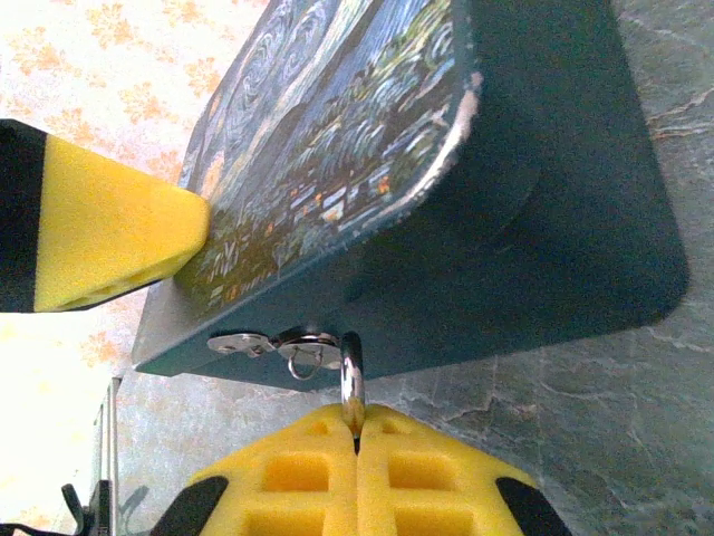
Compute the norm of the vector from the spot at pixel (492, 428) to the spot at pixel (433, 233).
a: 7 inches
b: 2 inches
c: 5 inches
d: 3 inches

d

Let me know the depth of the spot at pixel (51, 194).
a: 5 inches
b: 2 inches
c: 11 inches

a

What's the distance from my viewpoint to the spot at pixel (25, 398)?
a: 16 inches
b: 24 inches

b

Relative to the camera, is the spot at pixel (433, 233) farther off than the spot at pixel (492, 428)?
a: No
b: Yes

a

